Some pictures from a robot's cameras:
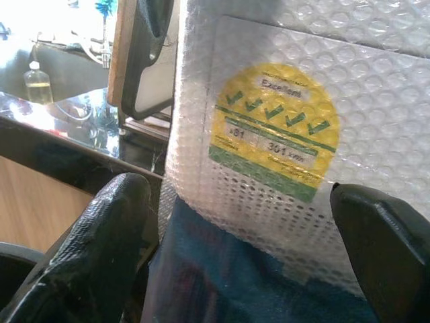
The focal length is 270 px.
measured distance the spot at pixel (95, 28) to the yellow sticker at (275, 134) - 84.6 centimeters
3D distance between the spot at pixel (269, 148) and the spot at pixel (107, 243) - 13.5 centimeters
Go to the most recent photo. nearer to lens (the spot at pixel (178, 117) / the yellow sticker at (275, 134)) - the yellow sticker at (275, 134)
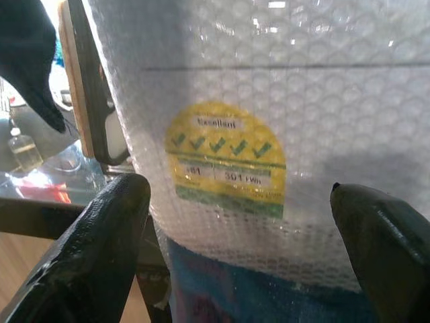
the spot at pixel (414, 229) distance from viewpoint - 6.5 centimeters
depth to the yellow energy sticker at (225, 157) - 16.5 centimeters
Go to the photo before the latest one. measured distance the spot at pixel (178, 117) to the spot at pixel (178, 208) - 12.3 centimeters
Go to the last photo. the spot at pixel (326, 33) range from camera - 11.7 centimeters
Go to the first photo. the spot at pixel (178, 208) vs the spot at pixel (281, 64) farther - the spot at pixel (178, 208)
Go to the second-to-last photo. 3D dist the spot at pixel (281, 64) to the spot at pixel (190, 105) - 7.5 centimeters
